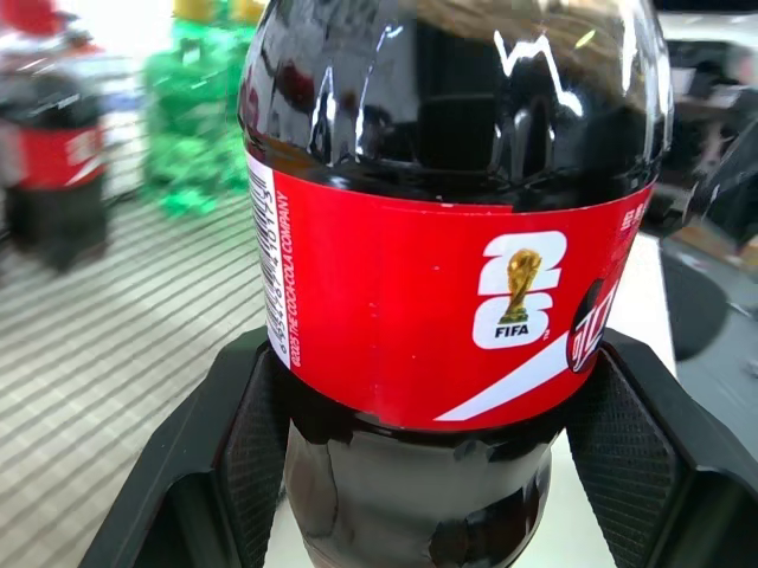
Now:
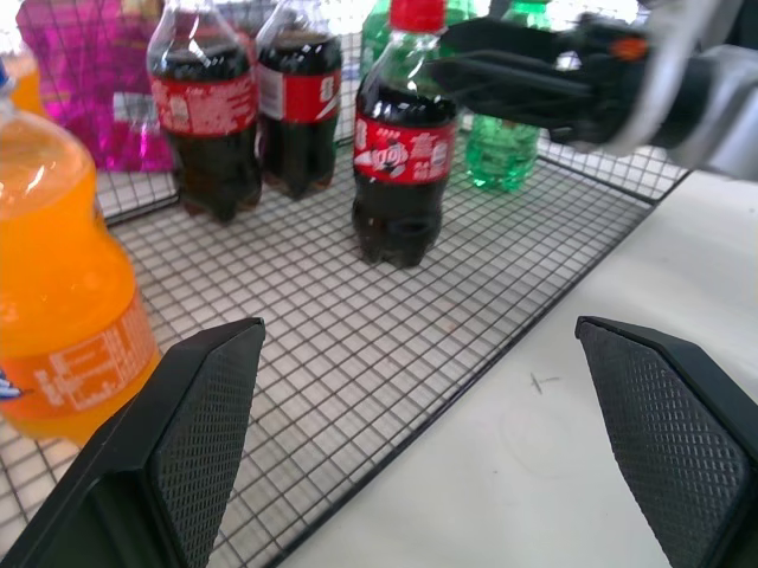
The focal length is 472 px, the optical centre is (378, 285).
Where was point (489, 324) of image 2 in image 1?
hidden
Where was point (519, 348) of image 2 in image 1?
hidden
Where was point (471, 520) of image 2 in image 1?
out of view
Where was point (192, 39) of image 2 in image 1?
out of view
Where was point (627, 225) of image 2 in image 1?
hidden
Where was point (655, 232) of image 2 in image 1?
hidden
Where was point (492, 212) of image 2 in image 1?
hidden
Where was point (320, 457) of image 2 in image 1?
out of view
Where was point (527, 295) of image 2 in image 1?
hidden
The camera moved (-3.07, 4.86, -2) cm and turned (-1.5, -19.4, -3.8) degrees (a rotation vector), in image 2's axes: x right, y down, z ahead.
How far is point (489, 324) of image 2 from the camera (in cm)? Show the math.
Match in image 1: hidden, so can't triangulate
Estimated depth ≈ 27.9 cm
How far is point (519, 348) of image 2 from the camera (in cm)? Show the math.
Match in image 1: hidden, so can't triangulate
Estimated depth ≈ 26.6 cm
